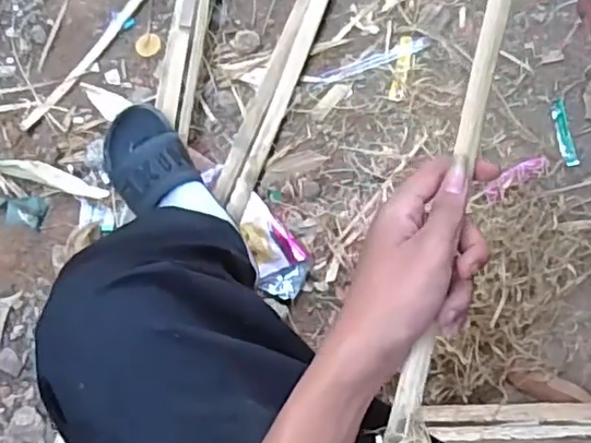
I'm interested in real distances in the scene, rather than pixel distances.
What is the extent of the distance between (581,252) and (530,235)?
6.8 centimetres

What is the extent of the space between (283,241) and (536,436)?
399 millimetres

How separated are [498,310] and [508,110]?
0.270 meters

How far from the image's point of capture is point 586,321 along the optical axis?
796 mm

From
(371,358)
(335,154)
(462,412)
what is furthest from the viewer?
(335,154)

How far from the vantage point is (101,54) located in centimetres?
95.1

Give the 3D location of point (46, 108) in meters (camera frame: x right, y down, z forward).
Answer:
(-0.367, -0.166, 0.950)

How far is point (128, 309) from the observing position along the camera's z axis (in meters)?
0.382

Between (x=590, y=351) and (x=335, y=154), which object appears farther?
(x=335, y=154)

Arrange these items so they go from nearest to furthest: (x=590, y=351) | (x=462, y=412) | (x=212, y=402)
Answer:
(x=212, y=402)
(x=462, y=412)
(x=590, y=351)

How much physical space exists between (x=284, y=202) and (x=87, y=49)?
0.379m

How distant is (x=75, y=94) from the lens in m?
0.946

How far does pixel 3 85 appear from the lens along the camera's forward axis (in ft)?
3.196

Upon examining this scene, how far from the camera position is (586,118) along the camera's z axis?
0.840 meters

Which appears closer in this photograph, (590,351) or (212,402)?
(212,402)

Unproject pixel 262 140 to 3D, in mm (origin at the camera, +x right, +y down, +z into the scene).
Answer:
(-45, -112, 887)

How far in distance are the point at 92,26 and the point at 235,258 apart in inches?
20.28

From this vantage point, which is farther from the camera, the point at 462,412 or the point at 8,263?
the point at 8,263

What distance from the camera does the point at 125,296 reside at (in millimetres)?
385

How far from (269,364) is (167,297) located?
0.259 feet

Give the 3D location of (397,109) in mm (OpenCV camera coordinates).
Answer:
(140, -153, 883)

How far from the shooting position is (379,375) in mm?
355

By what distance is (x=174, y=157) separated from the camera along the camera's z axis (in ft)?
2.656
